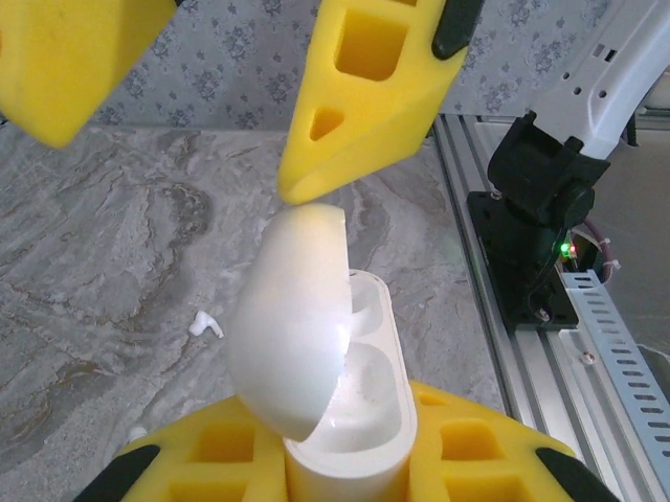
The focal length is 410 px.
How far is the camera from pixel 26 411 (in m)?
0.32

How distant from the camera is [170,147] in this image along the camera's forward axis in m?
0.58

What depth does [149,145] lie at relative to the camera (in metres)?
0.58

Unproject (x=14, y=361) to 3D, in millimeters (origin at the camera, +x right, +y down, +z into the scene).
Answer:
(-277, 93, 345)

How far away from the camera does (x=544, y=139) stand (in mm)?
342

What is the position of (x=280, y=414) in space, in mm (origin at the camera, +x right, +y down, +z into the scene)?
(-9, 23, 58)

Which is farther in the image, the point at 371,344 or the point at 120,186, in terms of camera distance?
the point at 120,186

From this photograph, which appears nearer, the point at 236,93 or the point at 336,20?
the point at 336,20

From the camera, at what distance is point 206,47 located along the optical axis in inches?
23.96

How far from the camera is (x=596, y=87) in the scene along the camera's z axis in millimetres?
308

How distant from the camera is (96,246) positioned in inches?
17.38

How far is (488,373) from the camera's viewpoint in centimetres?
35.3

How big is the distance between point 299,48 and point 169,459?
64.2 cm

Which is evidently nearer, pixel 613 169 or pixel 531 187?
pixel 531 187

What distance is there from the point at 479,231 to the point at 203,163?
367 mm

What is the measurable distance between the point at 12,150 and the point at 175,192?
0.861 feet

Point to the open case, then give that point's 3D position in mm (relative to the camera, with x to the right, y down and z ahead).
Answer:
(356,408), at (3, 26, 68)

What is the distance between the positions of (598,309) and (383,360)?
417 millimetres
